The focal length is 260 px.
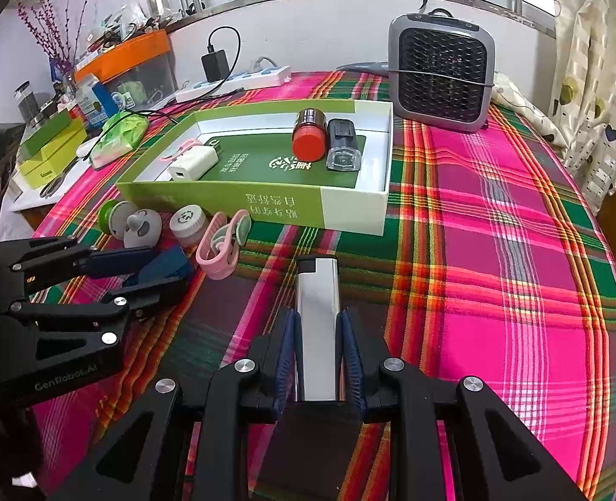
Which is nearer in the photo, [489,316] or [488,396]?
[488,396]

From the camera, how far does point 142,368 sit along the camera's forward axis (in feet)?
0.396

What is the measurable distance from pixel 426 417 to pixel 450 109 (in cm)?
27.9

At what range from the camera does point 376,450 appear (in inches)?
3.40

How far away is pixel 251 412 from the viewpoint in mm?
65

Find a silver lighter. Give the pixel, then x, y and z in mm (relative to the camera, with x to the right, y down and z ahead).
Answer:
[317, 304], at (4, 25, 122)

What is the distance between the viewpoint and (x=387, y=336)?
0.120 meters

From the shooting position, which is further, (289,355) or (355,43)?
(355,43)

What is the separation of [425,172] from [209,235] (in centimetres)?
17.3

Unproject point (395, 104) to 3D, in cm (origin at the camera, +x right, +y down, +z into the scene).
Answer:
(9.6, -16.3, 24.9)

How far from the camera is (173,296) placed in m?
0.142

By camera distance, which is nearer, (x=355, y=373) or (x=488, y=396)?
(x=488, y=396)

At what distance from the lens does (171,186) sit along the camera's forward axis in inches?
6.86

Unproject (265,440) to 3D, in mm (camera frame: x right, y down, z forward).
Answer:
(-20, 85, 95)

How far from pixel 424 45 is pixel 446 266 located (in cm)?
21.7

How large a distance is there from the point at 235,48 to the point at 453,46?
0.589 metres

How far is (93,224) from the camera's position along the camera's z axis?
223 mm

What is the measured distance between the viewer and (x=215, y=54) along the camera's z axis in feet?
1.276
